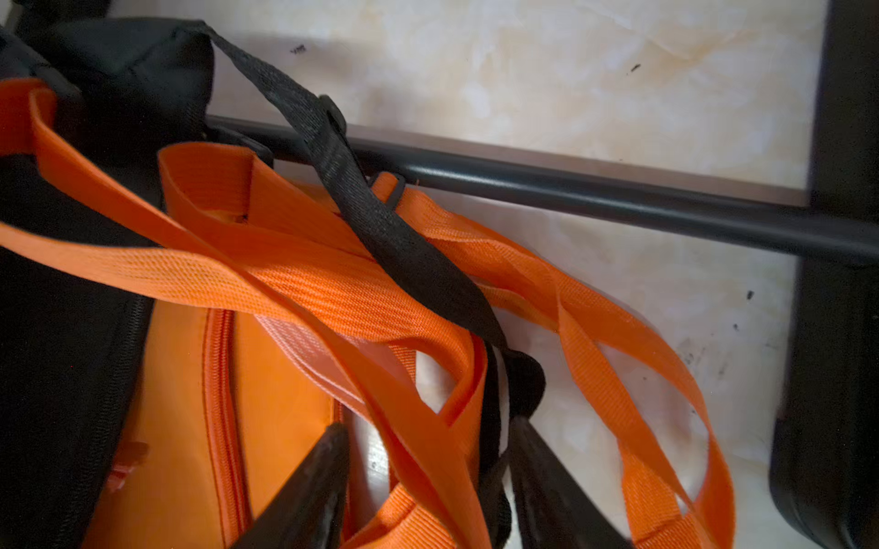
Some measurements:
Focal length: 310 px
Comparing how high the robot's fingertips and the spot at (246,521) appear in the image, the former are higher.
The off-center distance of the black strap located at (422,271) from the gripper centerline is 0.8 cm to the left.
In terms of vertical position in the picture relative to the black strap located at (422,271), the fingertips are further down.
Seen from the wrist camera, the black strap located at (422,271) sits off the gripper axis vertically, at 2.3 cm up.
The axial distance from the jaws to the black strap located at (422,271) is 6.1 cm.
